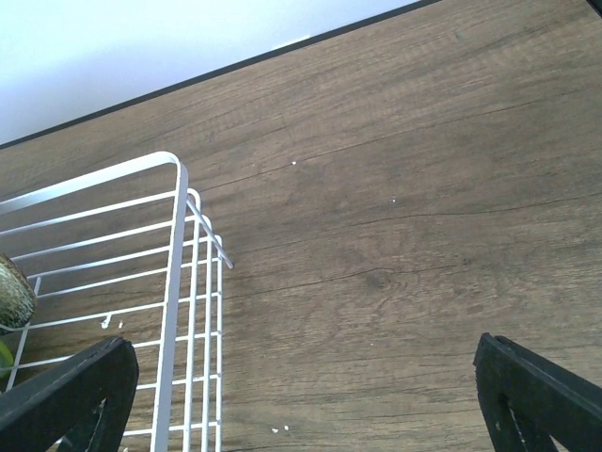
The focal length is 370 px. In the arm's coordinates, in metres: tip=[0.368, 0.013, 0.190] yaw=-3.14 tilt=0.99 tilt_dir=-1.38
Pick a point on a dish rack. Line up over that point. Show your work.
Dish rack: at (92, 253)
Where the gripper would land: (376, 408)
Error right in the image: about -0.275 m
Error up in the image: about 0.144 m
Image right, in the arm's axes = (cos(yaw), sin(yaw)) = (cos(-3.14), sin(-3.14)) = (-1.000, -0.002)
Image up, in the arm's axes = (-sin(yaw), cos(yaw)) = (0.002, -1.000)
Move = error right * image right + error up * image up = -0.275 * (-1.000, -0.002) + 0.144 * (0.002, -1.000) = (0.275, -0.143) m
Goal = tip + move = (0.368, 0.013) + (0.275, -0.143) = (0.643, -0.130) m
Length of the move = sqrt(0.275^2 + (-0.143)^2) = 0.310 m
Lined up before moving (within 0.02 m)? 0.310 >= 0.02, so no
